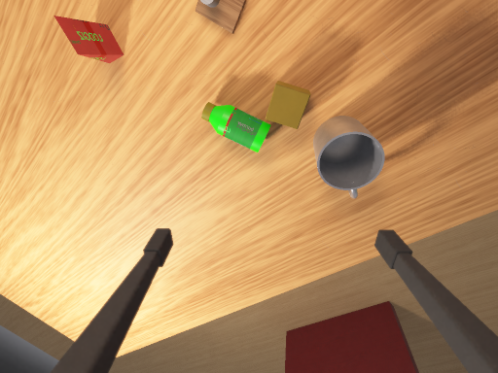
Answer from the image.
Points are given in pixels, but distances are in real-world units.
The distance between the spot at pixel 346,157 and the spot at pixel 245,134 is 18.6 cm.
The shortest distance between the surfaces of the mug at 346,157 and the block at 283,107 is 3.7 cm.
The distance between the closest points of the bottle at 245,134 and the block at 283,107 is 1.2 cm.
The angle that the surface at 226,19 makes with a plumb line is 90 degrees.
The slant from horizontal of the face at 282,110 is 0 degrees.
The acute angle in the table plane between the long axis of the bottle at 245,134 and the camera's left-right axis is 24 degrees.
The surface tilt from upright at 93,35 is 0 degrees.
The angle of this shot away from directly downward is 31 degrees.
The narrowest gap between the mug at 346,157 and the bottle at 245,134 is 7.8 cm.
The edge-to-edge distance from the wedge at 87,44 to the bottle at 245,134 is 16.9 cm.
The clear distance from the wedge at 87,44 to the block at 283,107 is 26.7 cm.
